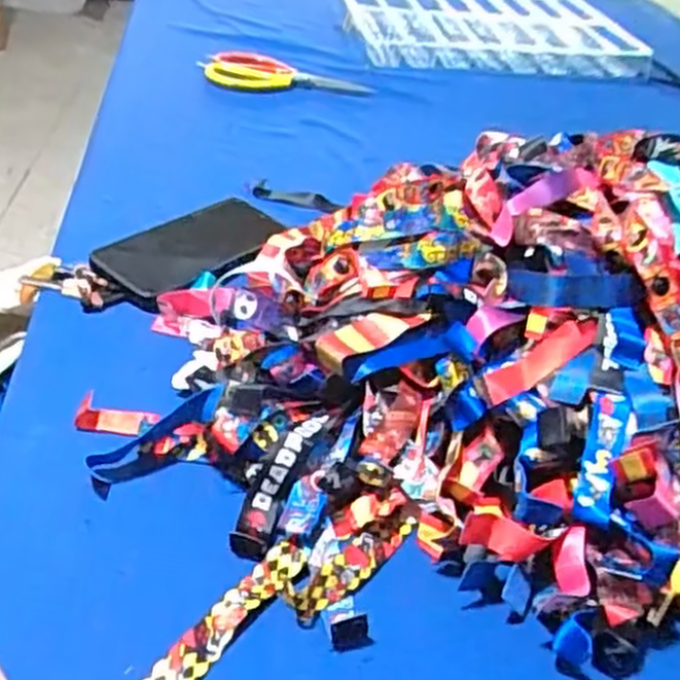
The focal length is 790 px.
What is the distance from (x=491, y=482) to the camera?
0.47m

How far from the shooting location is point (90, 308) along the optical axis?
0.60m

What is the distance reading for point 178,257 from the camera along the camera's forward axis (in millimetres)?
640

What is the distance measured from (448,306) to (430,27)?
96.5 centimetres

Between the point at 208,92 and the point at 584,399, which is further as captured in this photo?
the point at 208,92

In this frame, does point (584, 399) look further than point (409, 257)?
No

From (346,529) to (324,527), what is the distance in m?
0.02

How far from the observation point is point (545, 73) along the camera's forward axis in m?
1.25

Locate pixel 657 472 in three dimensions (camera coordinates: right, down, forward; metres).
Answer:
(0.172, 0.072, 0.427)

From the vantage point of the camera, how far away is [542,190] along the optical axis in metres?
0.59

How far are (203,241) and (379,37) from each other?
79.4 cm

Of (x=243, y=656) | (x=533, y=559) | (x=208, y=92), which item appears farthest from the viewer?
(x=208, y=92)

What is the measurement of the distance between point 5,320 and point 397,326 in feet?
2.85

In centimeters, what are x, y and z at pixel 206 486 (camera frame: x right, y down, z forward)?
(-8.0, 8.8, 47.0)

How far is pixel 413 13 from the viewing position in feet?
4.39

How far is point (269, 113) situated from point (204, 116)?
0.314 feet

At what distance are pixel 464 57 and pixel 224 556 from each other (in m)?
1.03

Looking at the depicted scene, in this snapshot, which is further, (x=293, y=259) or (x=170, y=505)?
(x=293, y=259)

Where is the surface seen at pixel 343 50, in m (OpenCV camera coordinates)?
(0.004, -0.420, 1.221)

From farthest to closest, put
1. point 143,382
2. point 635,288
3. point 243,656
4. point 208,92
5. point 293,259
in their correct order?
point 208,92, point 293,259, point 143,382, point 635,288, point 243,656

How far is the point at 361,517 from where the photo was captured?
454mm

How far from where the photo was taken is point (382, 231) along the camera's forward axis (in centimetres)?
57.9

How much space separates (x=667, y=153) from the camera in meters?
0.61
